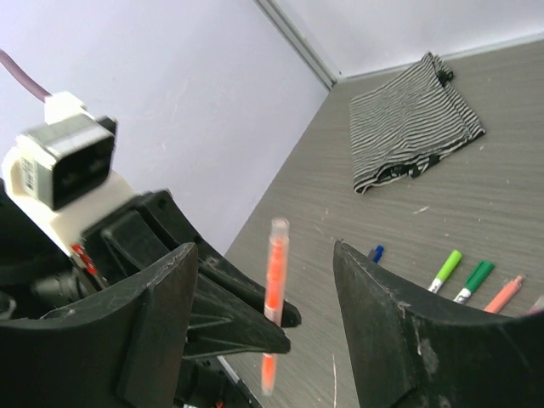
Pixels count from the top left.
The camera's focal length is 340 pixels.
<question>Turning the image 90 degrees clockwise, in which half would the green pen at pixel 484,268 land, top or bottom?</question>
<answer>bottom</answer>
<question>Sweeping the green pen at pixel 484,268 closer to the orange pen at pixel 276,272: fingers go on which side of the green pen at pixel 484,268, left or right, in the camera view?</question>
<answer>right</answer>
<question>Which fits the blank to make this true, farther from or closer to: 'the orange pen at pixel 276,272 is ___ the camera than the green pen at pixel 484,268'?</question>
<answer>closer to</answer>
